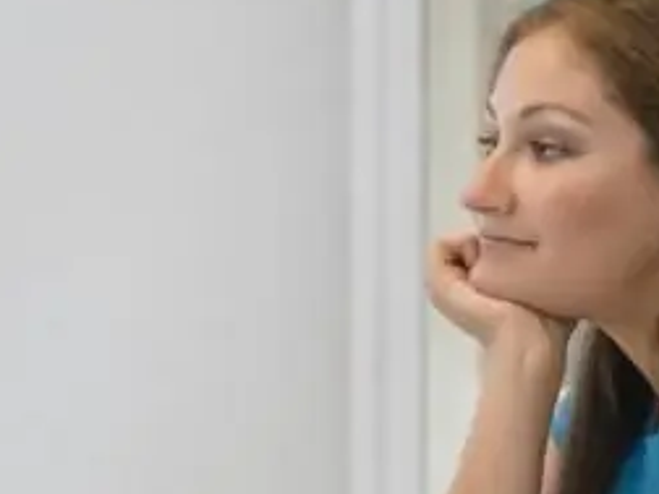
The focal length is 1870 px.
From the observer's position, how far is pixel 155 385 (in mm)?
3092

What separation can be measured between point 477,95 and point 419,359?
1.43 feet

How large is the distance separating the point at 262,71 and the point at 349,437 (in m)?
0.64

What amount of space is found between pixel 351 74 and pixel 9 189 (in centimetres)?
62

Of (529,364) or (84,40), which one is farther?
(84,40)

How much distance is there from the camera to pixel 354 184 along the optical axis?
3192mm

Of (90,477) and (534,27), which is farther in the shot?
(90,477)

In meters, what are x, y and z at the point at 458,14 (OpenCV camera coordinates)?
(0.20, -0.37, 2.99)

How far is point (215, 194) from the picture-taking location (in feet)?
10.3

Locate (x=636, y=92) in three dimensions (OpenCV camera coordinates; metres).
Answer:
(0.19, -0.10, 1.19)

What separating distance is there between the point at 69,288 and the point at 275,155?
1.38ft

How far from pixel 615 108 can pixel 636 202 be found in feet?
0.20

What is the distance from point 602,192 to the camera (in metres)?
1.17

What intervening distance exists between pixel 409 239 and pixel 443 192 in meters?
0.10

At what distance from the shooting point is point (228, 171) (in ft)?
10.3

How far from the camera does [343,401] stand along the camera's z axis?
3179mm

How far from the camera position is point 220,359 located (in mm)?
3128

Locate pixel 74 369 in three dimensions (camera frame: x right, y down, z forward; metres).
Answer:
(-0.42, 0.20, 3.06)

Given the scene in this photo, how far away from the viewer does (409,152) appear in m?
3.08

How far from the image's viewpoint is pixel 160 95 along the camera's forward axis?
10.3ft
